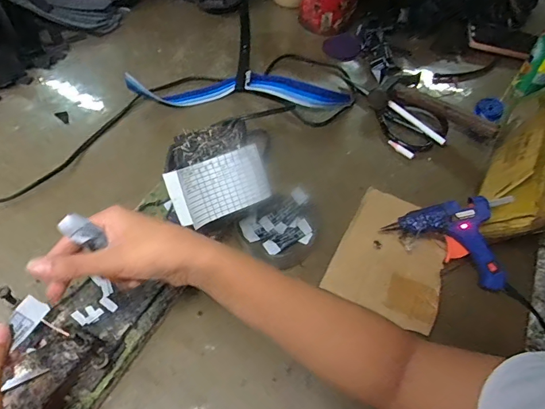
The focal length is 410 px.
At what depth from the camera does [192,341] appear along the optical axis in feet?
1.41

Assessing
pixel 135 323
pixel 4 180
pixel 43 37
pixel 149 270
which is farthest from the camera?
pixel 43 37

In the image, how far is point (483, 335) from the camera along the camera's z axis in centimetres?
49.3

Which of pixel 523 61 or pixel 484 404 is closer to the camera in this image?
pixel 484 404

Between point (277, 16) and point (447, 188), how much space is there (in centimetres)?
48.9

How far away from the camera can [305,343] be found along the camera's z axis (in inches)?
13.99

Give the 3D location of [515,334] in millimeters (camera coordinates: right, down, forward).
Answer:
(282, 151, 479)

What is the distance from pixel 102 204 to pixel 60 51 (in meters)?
0.34

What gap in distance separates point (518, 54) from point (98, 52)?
73.6 cm

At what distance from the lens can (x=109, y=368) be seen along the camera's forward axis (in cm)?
39.0

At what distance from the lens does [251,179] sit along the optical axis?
1.458 ft

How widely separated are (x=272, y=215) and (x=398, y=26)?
0.50m

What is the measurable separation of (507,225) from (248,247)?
306mm

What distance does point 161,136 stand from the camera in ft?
1.94

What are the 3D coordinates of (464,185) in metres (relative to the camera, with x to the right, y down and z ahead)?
(0.266, -0.026, 0.572)

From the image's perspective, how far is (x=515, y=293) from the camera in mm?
473

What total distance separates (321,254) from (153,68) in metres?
0.44

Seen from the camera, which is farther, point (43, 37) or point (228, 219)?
point (43, 37)

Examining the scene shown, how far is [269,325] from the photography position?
1.164 feet

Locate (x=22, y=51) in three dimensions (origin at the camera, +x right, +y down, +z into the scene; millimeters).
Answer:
(-416, -254, 686)

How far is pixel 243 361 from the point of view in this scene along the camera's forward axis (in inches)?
16.50

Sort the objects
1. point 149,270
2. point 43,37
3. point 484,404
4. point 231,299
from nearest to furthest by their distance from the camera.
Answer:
point 484,404 → point 149,270 → point 231,299 → point 43,37

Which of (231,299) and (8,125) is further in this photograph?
(8,125)
